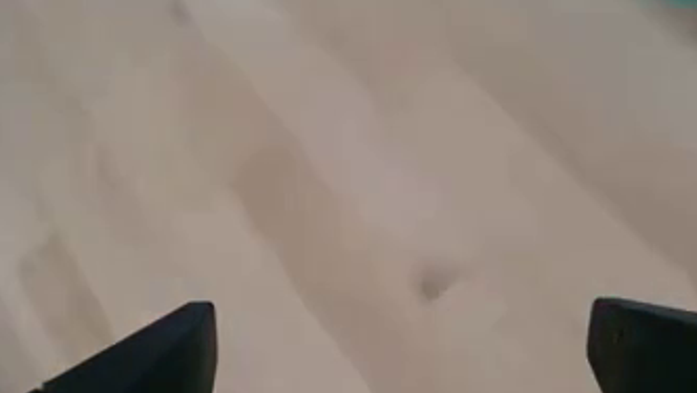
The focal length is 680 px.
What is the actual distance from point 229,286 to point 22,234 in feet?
0.47

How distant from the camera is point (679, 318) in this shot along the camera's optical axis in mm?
86

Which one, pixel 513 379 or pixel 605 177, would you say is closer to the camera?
pixel 513 379

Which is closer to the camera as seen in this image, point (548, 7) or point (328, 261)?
point (328, 261)

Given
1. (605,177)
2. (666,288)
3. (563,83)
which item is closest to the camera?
(666,288)

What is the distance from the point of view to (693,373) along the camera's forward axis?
0.08m

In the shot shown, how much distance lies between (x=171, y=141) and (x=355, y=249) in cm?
13.6

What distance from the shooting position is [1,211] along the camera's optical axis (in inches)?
16.42

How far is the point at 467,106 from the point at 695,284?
14.2 cm

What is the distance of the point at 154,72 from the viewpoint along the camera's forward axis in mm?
430

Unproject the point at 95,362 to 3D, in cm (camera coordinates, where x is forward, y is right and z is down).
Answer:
(8.2, -3.1, 2.0)

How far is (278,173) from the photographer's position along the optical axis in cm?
37.7

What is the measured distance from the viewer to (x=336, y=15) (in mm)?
411

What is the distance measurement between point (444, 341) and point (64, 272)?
8.65 inches

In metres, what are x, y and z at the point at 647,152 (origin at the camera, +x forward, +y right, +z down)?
(0.331, 0.145, -0.021)

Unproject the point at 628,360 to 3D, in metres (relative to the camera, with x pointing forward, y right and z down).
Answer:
(0.095, 0.039, 0.023)

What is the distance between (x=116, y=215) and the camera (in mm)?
394

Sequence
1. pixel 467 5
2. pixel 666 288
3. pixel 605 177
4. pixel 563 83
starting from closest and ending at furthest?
pixel 666 288, pixel 605 177, pixel 563 83, pixel 467 5

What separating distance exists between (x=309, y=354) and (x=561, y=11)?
8.93 inches

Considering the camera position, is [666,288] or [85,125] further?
[85,125]

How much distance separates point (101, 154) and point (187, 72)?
7.2 centimetres

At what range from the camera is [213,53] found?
0.42m

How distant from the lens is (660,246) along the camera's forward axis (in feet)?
1.02
